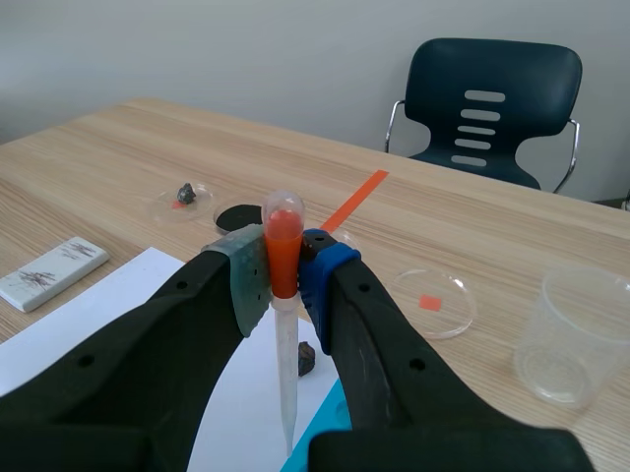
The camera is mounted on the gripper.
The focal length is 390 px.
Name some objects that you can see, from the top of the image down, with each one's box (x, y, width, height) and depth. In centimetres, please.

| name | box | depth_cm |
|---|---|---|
| dark blue chair | [385, 38, 197, 155] | 110.1 |
| orange tape strip | [321, 170, 68, 63] | 56.1 |
| clear petri dish | [148, 181, 66, 42] | 55.0 |
| dark rock | [177, 183, 19, 22] | 54.9 |
| clear petri dish | [213, 194, 50, 40] | 53.4 |
| clear petri dish | [331, 228, 29, 24] | 49.5 |
| white rectangular tile | [0, 237, 109, 76] | 40.4 |
| white paper sheet | [0, 248, 338, 224] | 30.1 |
| clear plastic cup | [514, 268, 116, 140] | 26.5 |
| clear petri dish | [388, 268, 88, 71] | 40.2 |
| orange tape strip | [419, 295, 23, 17] | 40.5 |
| dark rock | [298, 341, 17, 36] | 33.7 |

